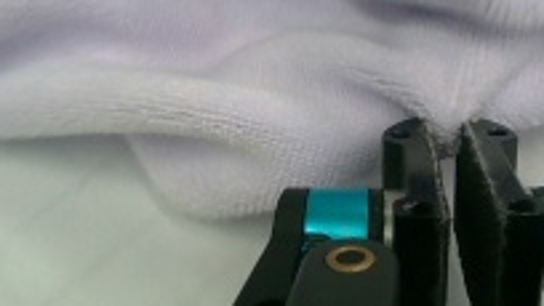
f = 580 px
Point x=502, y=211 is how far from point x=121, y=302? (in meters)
0.079
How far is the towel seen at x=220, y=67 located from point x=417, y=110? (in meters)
0.037
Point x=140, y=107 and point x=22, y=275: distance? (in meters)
0.050
